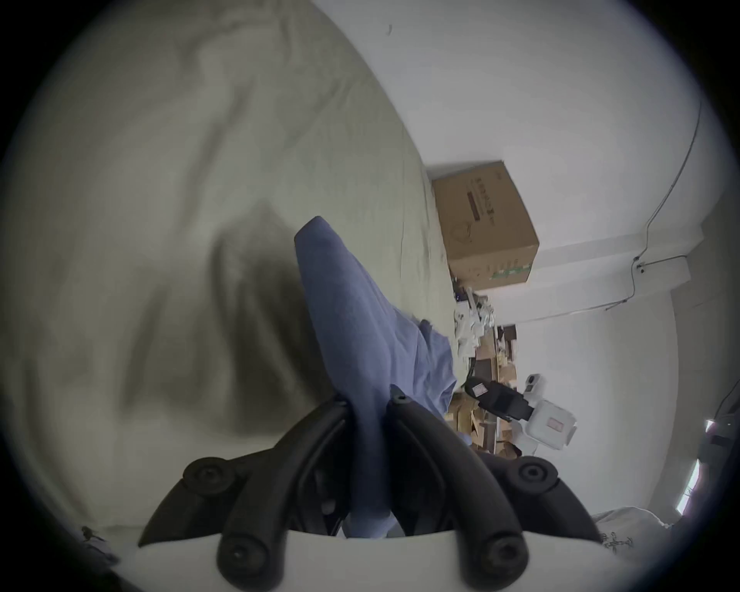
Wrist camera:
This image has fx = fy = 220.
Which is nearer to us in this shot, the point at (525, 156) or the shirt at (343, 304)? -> the shirt at (343, 304)
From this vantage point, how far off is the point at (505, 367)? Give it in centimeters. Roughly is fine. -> 247 centimeters
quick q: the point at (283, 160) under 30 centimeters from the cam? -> yes
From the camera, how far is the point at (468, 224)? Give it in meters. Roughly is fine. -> 1.06 meters
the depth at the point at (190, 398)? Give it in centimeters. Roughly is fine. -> 8 centimeters
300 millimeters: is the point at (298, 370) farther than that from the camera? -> no
